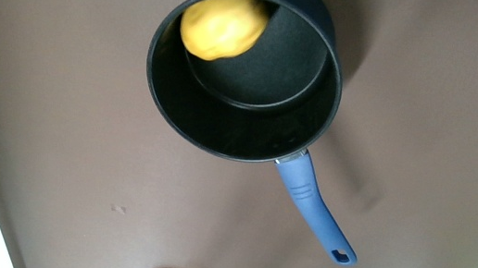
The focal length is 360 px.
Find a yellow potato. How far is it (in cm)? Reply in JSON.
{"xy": [221, 25], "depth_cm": 29.7}
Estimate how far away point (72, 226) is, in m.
0.762
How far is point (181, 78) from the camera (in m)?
0.378
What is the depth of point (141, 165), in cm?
55.3
